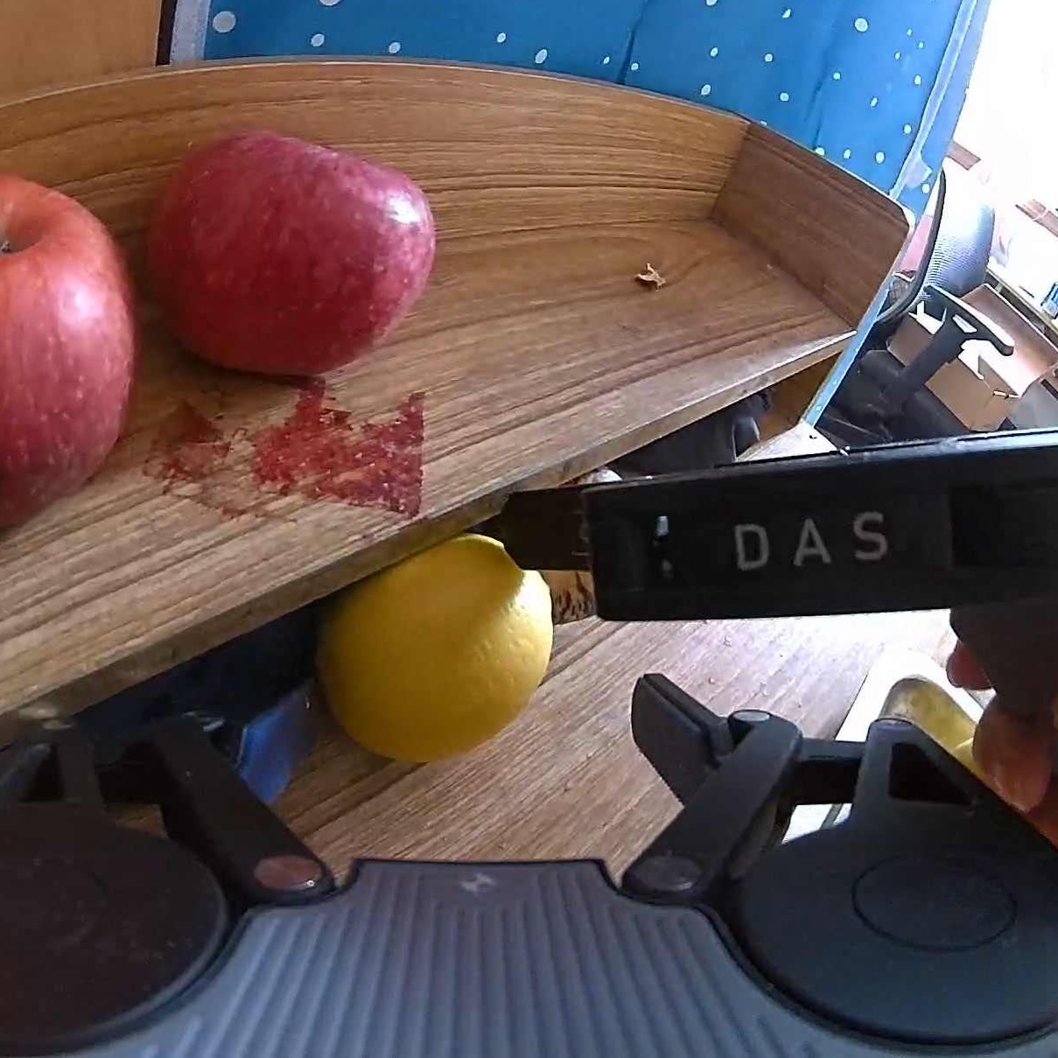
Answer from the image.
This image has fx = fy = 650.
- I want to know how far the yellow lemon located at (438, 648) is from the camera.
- roughly 0.136 m
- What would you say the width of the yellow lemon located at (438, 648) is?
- roughly 0.058 m
